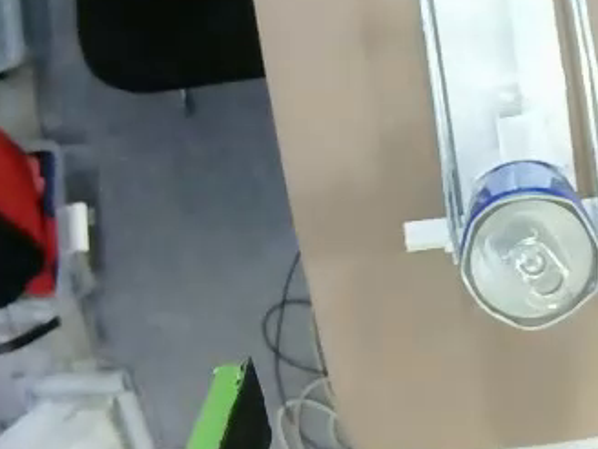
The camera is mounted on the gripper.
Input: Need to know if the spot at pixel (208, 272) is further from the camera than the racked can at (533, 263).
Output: Yep.
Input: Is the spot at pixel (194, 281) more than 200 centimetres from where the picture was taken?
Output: Nope.
